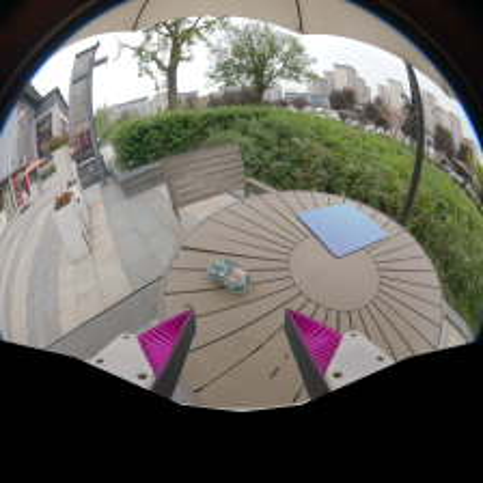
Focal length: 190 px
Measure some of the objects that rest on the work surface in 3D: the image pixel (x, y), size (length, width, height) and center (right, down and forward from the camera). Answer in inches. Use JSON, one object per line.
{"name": "green toy car", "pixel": [236, 279], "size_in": [3.5, 1.9, 1.1], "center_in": [-1.0, 2.8, 15.1]}

